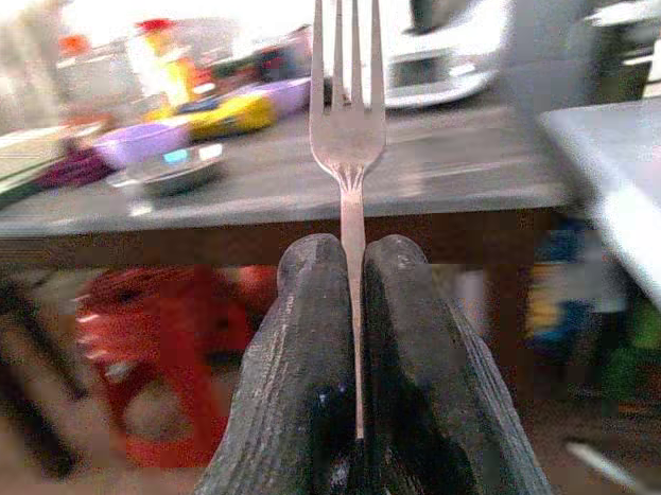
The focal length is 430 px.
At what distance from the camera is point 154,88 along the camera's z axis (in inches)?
41.59

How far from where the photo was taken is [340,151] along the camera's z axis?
122mm

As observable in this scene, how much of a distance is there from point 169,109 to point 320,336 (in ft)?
2.832

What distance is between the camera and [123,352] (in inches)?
32.81

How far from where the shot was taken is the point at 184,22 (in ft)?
3.424

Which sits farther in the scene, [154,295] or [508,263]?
[154,295]

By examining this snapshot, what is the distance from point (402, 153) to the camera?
0.540 meters

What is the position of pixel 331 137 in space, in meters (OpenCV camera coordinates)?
(0.000, -0.032, 0.123)

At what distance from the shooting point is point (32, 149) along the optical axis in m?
0.784

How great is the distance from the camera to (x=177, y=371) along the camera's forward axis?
84.5cm

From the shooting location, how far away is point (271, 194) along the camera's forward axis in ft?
1.584

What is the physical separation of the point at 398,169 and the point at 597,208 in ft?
0.664

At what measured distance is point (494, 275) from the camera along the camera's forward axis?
1.463 feet

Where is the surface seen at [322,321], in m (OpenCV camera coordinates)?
(-0.001, 0.011, 0.065)

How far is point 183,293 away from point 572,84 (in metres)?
0.904

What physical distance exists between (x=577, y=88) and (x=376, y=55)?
3.115 feet

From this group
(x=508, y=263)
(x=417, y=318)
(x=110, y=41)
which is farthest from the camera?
(x=110, y=41)

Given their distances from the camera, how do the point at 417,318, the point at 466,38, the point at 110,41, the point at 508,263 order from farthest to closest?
the point at 110,41 → the point at 466,38 → the point at 508,263 → the point at 417,318

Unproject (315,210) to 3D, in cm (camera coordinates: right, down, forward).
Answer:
(-1.5, -3.8, 43.4)

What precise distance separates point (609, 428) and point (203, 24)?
129.6 cm

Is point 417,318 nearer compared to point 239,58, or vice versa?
point 417,318

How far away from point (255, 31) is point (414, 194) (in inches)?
32.15

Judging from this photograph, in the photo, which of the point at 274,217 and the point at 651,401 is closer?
the point at 274,217
